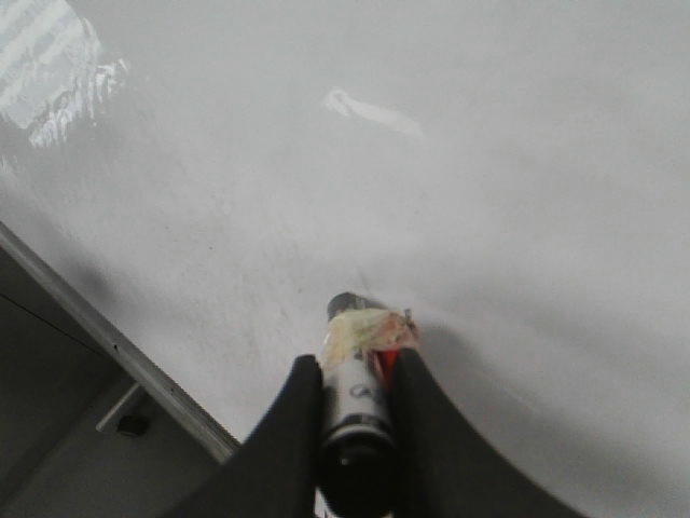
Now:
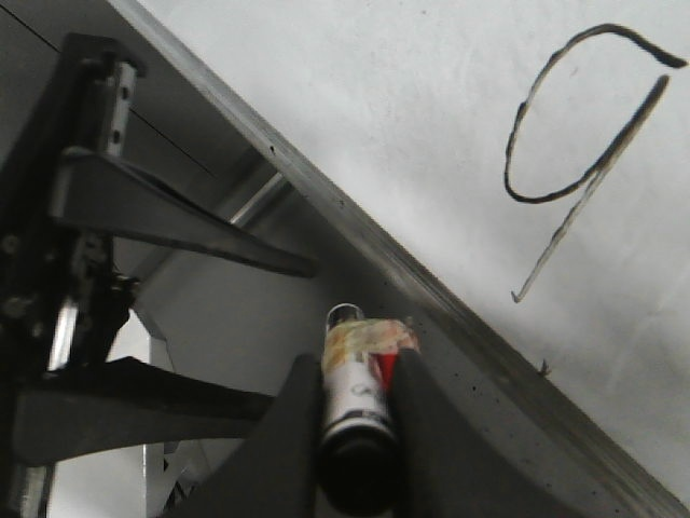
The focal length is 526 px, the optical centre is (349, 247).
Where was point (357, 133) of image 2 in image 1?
[179, 333]
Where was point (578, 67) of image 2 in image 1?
[303, 288]
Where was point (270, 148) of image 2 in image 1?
[114, 346]
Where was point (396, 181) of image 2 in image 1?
[210, 371]
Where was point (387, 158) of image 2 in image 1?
[201, 352]
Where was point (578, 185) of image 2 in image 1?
hidden
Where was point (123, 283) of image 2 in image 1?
moved
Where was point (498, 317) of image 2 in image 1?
hidden
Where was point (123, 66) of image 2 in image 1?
moved
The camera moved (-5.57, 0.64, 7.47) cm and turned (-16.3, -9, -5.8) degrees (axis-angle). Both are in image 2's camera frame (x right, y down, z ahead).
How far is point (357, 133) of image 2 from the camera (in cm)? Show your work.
Same point in image 1: (179, 333)
Lens distortion: small
Corrected for the turn = (179, 333) rotated by (16.3, 9, 5.8) degrees = (267, 169)
Parallax in x = 267 - 357 = -90 px
Pixels from centre = 267 - 349 = -82 px
Depth = (focal length · move right - pixels from centre · move ahead) / parallax = (526 · (-5.57) - (-82) · 7.47) / (-90) = (-2929.82 - (-612.54)) / (-90) = -2317.28 / (-90) = 25.7 cm
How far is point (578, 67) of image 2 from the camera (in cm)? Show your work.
Same point in image 1: (303, 288)
Lens distortion: small
Corrected for the turn = (303, 288) rotated by (16.3, 9, 5.8) degrees = (390, 136)
Parallax in x = 390 - 578 = -188 px
Pixels from centre = 390 - 349 = 41 px
Depth = (focal length · move right - pixels from centre · move ahead) / parallax = (526 · (-5.57) - 41 · 7.47) / (-188) = (-2929.82 - 306.27) / (-188) = -3236.09 / (-188) = 17.2 cm
